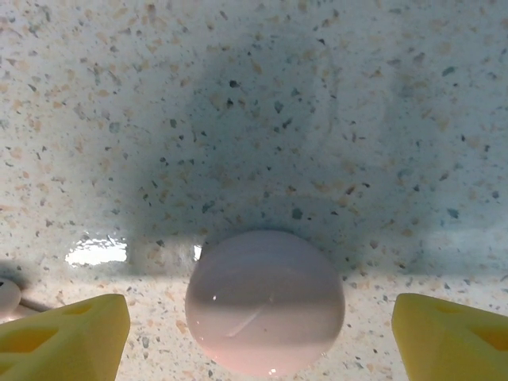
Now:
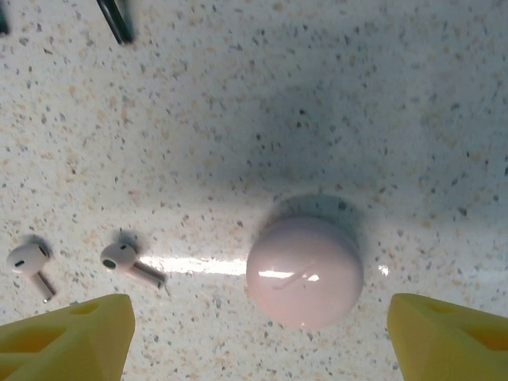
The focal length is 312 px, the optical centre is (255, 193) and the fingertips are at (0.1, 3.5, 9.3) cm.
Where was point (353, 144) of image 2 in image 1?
[309, 129]
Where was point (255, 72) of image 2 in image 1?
[157, 23]
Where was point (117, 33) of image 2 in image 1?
out of view
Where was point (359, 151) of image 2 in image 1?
[317, 138]
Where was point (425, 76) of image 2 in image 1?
[409, 26]
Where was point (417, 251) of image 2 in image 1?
[394, 265]
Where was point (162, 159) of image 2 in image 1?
[36, 159]
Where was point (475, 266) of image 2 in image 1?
[465, 279]
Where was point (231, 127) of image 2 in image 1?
[131, 109]
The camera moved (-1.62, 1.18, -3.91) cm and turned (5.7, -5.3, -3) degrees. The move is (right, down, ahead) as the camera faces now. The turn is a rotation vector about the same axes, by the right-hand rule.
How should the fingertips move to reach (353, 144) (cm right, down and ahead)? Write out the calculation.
Same point in image 1: (309, 129)
Lens distortion: small
Without the rotation = (309, 129) rotated by (-5.7, 5.3, 3) degrees = (341, 163)
Shift in y = 163 - 144 = 19 px
Pixels from centre = 163 - 193 = -30 px
Depth = (focal length * move down - pixels from centre * move ahead) / shift = (312 * 1.18 - (-30) * (-3.91)) / 19 = (368.16 - 117.3) / 19 = 250.86 / 19 = 13.2 cm
Right of the camera = (x - centre x) * depth / focal length = (353 - 255) * 13.2 / 312 = 4.1 cm
Down from the camera = (y - centre y) * depth / focal length = (144 - 193) * 13.2 / 312 = -2.1 cm
Offset = (right, down, depth) - fingertips = (4.1, -2.1, 13.2) - (0.1, 3.5, 9.3) = (4.0, -5.6, 3.9) cm
Would the fingertips close on that exact spot? no
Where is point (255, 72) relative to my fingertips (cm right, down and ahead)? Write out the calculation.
Same point in image 1: (157, 23)
Lens distortion: small
Without the rotation = (157, 23) rotated by (-5.7, 5.3, 3) degrees = (199, 61)
Shift in x = 199 - 255 = -56 px
Pixels from centre = 199 - 255 = -56 px
Depth = (focal length * move right - pixels from centre * move ahead) / shift = (312 * (-1.62) - (-56) * (-3.91)) / (-56) = (-505.44 - 218.96) / (-56) = -724.4 / (-56) = 12.9 cm
Right of the camera = (x - centre x) * depth / focal length = (255 - 255) * 12.9 / 312 = 0.0 cm
Down from the camera = (y - centre y) * depth / focal length = (72 - 193) * 12.9 / 312 = -5.0 cm
Offset = (right, down, depth) - fingertips = (0.0, -5.0, 12.9) - (0.1, 3.5, 9.3) = (-0.1, -8.5, 3.6) cm
Would the fingertips close on that exact spot? no
